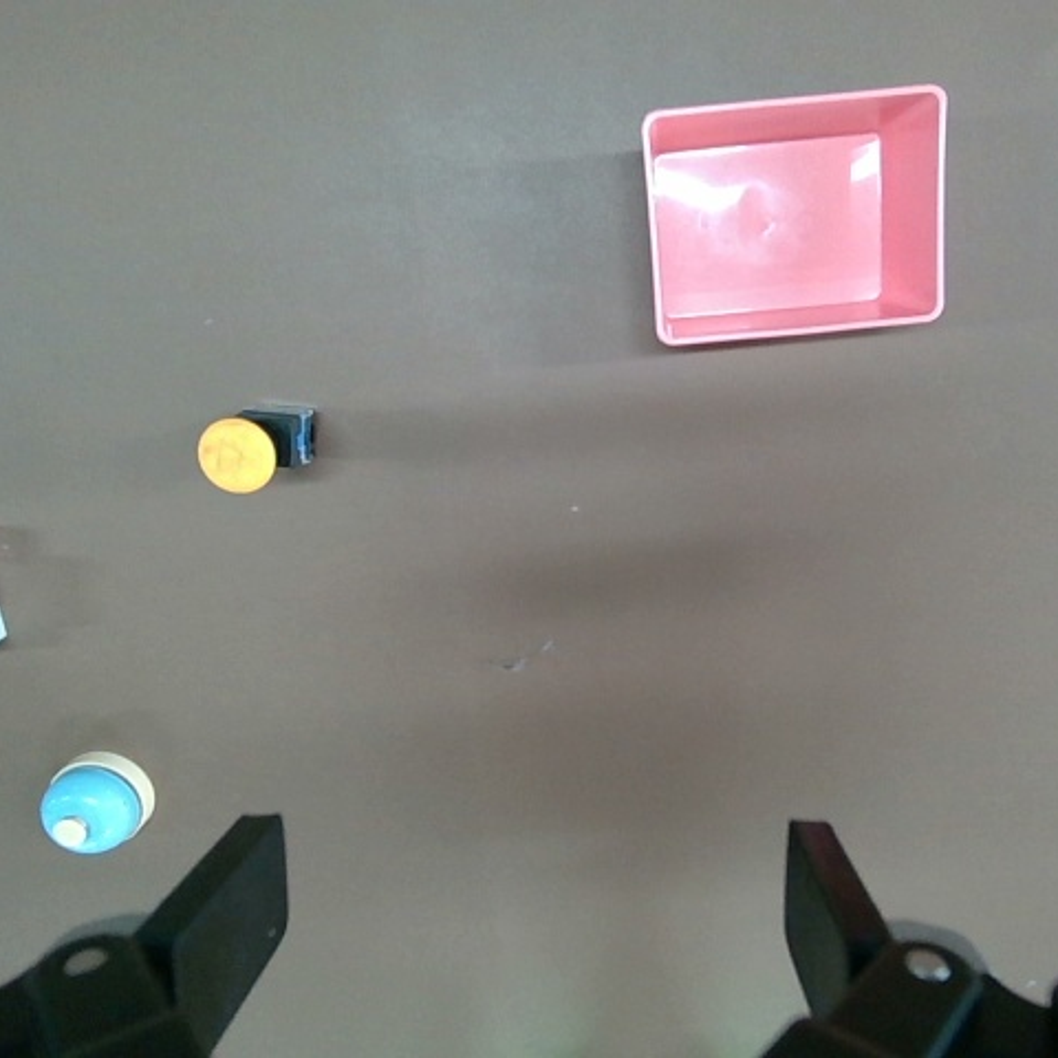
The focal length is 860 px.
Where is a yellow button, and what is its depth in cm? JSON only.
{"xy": [234, 446], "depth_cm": 42.7}
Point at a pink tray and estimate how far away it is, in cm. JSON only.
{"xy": [794, 208], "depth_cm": 47.4}
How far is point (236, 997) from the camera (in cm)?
13.1
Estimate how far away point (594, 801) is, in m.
0.578
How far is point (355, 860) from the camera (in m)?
0.588
